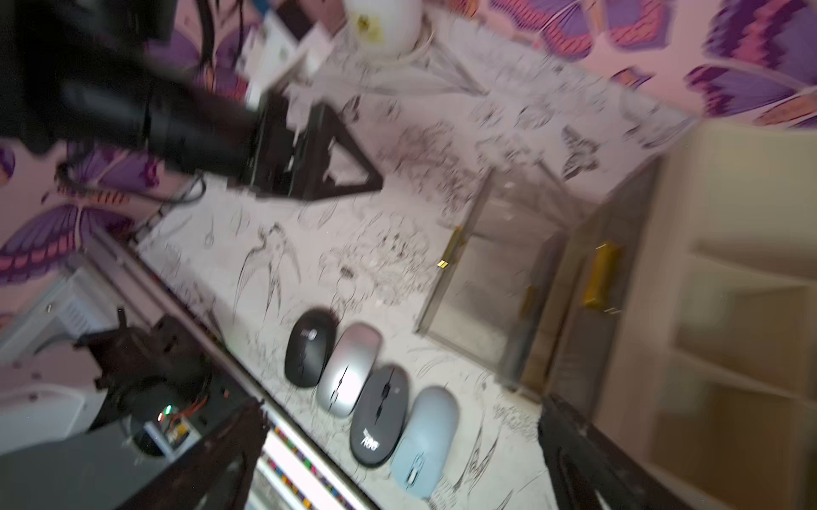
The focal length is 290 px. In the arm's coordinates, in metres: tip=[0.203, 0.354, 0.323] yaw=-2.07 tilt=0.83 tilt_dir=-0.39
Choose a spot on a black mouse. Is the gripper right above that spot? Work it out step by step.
Black mouse: at (381, 409)
Spot straight below the gripper: (429, 379)
Offset right in the picture ≈ -0.059 m
Offset up in the picture ≈ -0.032 m
Picture right, in the arm's axes = (cos(yaw), sin(yaw)) = (cos(-2.07), sin(-2.07)) = (-0.479, -0.878)
Picture up, in the arm's axes = (-sin(yaw), cos(yaw)) = (0.878, -0.479)
Move = offset right × picture right + offset up × picture up = -0.059 × (-0.479, -0.878) + (-0.032) × (0.878, -0.479) = (0.000, 0.067) m
Goal = tip + move = (0.203, 0.354) + (0.000, 0.067) = (0.203, 0.421) m
Distance to move = √(0.000² + 0.067²) = 0.067 m
Lined up (within 0.02 m)? 0.067 ≥ 0.02, so no
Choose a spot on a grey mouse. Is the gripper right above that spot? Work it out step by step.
Grey mouse: at (353, 356)
Spot straight below the gripper: (429, 379)
Offset right in the picture ≈ -0.099 m
Offset up in the picture ≈ 0.026 m
Picture right, in the arm's axes = (cos(yaw), sin(yaw)) = (cos(-2.07), sin(-2.07)) = (-0.479, -0.878)
Picture up, in the arm's axes = (-sin(yaw), cos(yaw)) = (0.878, -0.479)
Move = offset right × picture right + offset up × picture up = -0.099 × (-0.479, -0.878) + 0.026 × (0.878, -0.479) = (0.070, 0.074) m
Goal = tip + move = (0.203, 0.354) + (0.070, 0.074) = (0.273, 0.428) m
Distance to move = √(0.070² + 0.074²) = 0.102 m
Lined up (within 0.02 m)? 0.102 ≥ 0.02, so no
